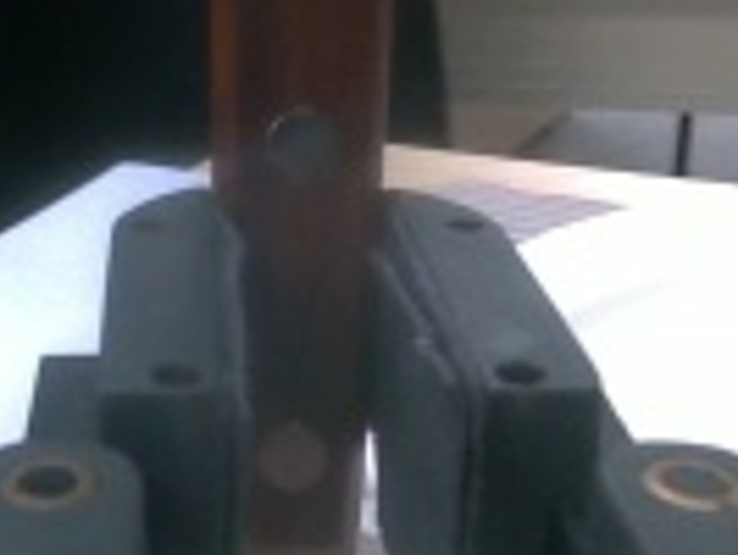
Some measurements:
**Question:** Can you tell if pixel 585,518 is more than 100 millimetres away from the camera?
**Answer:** no

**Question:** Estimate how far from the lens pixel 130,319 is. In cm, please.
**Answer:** Somewhere near 7.5 centimetres.

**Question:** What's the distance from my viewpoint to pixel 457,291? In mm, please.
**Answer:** Maybe 82 millimetres.

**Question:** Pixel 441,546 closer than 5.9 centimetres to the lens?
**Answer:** no

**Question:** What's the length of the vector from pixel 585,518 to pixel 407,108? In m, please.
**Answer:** approx 1.356 metres

